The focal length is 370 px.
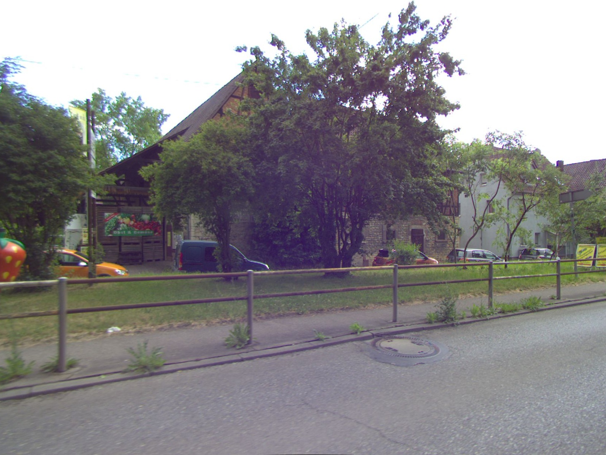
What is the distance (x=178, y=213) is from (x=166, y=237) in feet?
48.1

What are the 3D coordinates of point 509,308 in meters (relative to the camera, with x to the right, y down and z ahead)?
(4.05, 1.53, 7.19)

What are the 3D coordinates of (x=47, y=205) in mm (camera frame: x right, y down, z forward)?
(-5885, -493, 8764)

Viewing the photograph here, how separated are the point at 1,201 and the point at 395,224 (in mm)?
21606

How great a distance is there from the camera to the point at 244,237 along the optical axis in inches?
845

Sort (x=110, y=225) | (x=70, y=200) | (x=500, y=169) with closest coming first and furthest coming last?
(x=70, y=200) < (x=500, y=169) < (x=110, y=225)

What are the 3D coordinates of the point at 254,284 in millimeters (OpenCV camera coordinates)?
(-1157, 1321, 9012)

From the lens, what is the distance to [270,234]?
20925 mm

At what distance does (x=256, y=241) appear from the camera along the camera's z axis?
21557 millimetres

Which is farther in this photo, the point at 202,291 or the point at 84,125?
the point at 84,125

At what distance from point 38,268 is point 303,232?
550 inches

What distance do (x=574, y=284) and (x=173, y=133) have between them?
12.0 m

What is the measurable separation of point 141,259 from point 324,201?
1513 centimetres

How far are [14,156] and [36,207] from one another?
1.49m

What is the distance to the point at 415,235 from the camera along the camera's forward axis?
2625cm

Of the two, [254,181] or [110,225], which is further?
[110,225]

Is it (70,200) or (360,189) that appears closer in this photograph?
(70,200)

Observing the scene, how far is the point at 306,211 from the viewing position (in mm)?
13778

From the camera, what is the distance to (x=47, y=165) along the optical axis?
7686mm

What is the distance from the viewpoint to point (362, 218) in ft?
38.5

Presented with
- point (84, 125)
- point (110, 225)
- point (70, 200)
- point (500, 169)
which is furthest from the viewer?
point (110, 225)

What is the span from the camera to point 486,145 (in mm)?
13154

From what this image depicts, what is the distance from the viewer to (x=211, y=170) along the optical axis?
30.6 ft
